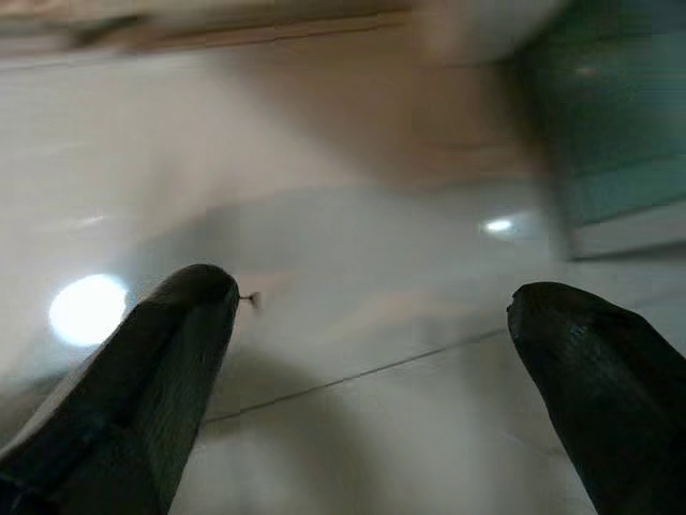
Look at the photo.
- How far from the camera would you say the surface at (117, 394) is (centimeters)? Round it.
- about 6 centimeters
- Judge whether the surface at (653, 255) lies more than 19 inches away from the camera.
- yes
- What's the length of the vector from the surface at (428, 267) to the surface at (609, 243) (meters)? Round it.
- about 0.38 meters
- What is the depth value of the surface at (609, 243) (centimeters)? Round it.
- about 87 centimeters
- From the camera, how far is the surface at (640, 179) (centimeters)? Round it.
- about 83 centimeters
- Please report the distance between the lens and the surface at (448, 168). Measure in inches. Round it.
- about 33 inches
